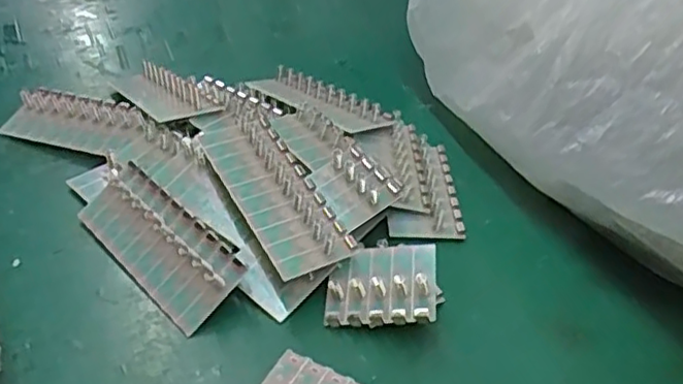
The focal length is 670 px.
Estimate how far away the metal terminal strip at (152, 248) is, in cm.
25.4
